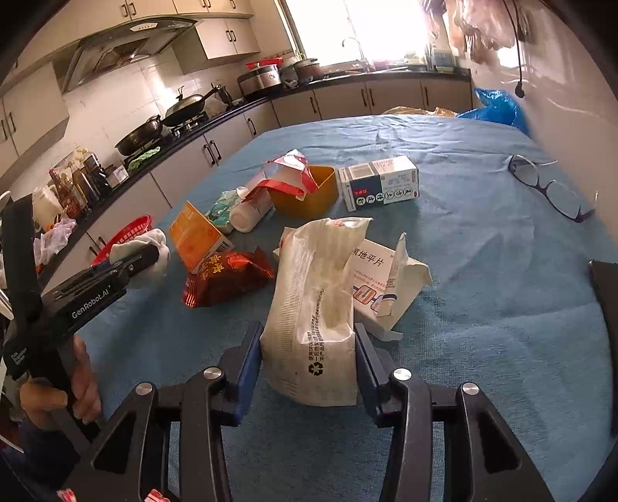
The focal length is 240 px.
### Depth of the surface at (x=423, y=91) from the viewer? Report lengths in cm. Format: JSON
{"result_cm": 103.2}

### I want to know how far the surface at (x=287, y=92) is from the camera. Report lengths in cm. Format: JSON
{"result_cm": 139.8}

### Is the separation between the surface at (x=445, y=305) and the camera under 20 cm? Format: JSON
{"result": true}

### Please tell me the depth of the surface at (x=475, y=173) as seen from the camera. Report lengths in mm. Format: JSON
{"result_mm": 225}

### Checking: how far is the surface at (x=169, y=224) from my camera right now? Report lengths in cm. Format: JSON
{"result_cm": 33.0}

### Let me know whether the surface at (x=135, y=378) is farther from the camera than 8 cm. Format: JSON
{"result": true}

